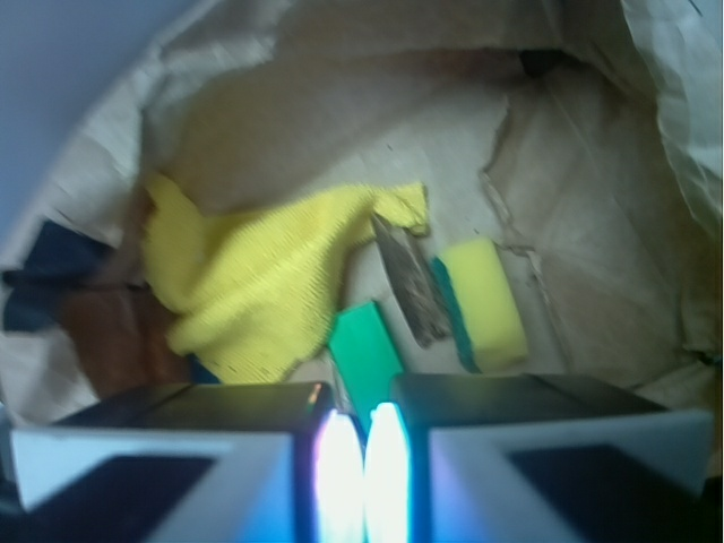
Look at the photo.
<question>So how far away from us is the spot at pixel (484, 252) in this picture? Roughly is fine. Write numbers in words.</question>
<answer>one hundred sixty-two millimetres</answer>
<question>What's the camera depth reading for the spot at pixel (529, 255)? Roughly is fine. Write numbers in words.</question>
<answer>one hundred seventy-four millimetres</answer>
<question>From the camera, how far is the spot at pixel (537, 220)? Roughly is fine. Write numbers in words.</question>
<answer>one hundred seventy-four millimetres</answer>
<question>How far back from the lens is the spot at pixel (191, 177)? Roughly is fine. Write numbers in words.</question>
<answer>one hundred seventy-nine millimetres</answer>
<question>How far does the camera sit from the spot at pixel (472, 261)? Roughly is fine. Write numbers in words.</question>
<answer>one hundred sixty-two millimetres</answer>
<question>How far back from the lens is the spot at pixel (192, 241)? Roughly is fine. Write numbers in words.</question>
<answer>one hundred eighty-two millimetres</answer>
